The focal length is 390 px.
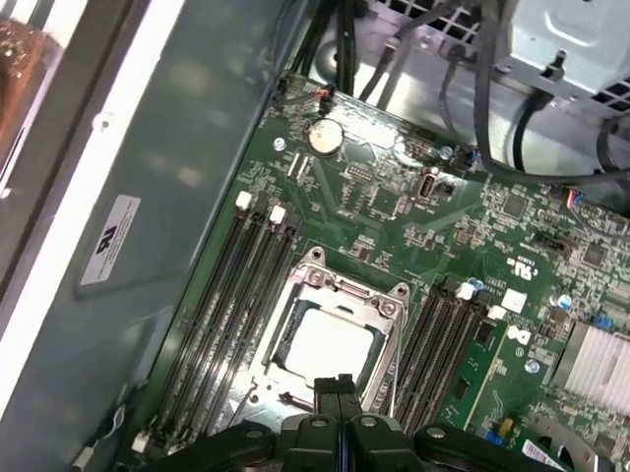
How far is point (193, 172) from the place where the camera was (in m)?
0.170

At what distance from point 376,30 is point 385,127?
70mm

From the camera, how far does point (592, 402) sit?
234 mm

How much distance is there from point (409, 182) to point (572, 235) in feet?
0.350

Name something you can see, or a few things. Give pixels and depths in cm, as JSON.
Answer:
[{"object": "silver cpu cover", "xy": [348, 288], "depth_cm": 22.9}]

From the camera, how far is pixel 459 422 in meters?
0.208

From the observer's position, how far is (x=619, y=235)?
0.239 metres

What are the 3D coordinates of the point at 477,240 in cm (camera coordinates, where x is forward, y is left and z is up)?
(23.6, -10.0, 0.0)

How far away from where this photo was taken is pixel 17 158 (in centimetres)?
8.2

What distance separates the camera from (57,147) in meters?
0.082

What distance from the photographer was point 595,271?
0.782ft

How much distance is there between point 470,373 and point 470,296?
4.3 cm

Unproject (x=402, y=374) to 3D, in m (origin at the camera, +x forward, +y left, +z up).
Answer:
(0.232, -0.053, -0.080)

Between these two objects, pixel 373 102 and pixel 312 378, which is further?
pixel 373 102

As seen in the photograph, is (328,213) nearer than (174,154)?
No

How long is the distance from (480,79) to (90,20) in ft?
0.507

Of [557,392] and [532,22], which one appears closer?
[532,22]

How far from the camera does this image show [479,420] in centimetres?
23.6
